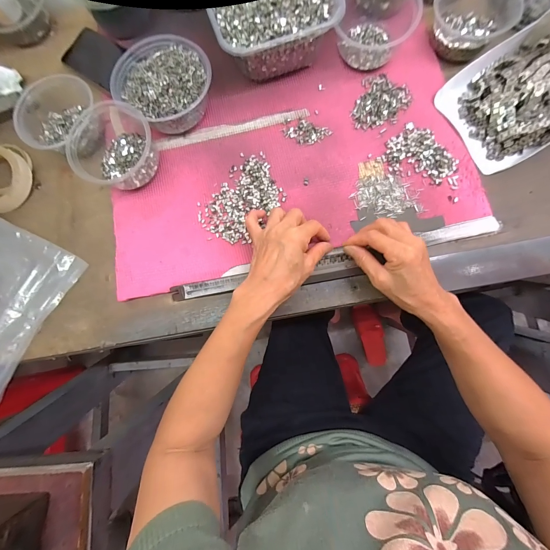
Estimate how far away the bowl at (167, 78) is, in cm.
40.6
